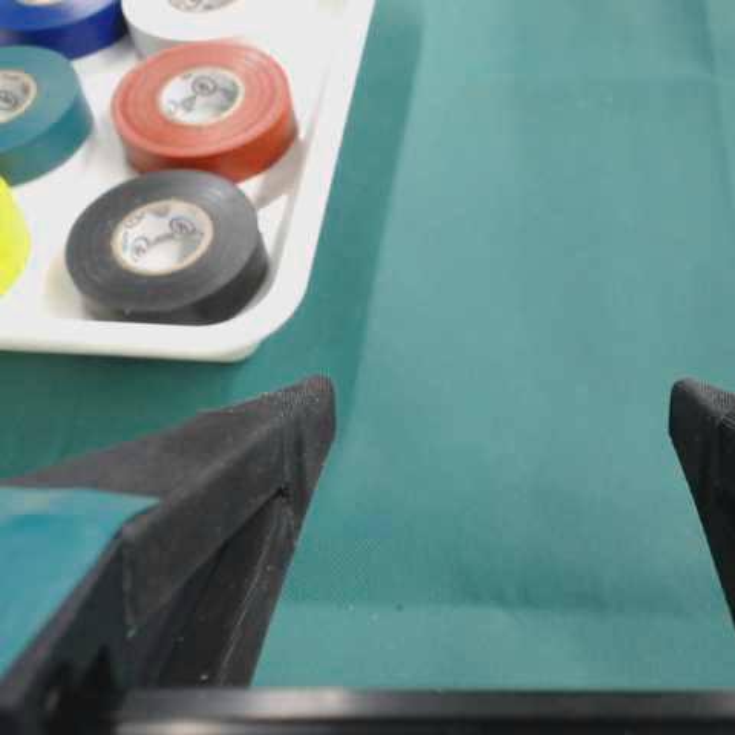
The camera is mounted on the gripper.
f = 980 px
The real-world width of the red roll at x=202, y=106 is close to 7.5 cm.
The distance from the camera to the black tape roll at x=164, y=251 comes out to 38.4 cm.
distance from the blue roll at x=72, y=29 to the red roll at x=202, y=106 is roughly 7.6 cm
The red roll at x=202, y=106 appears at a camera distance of 43.3 cm.
